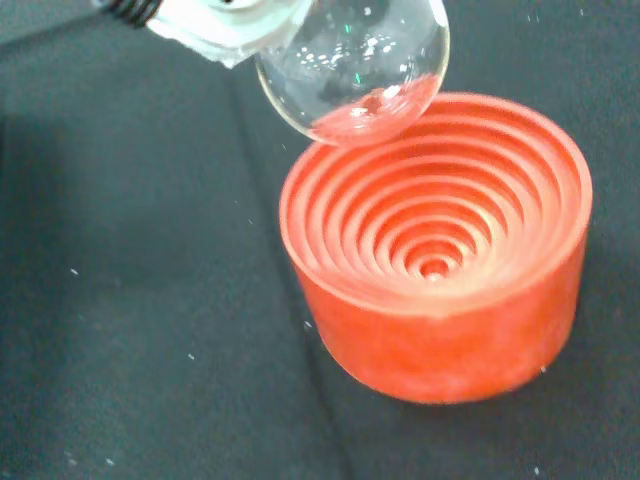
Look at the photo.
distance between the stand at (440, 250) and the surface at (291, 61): 8 centimeters.
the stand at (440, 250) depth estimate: 21 centimeters.
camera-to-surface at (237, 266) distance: 25 centimeters.
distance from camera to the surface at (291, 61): 18 centimeters.
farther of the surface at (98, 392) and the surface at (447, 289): The surface at (98, 392).
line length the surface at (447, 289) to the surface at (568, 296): 4 centimeters.
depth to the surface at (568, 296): 18 centimeters.
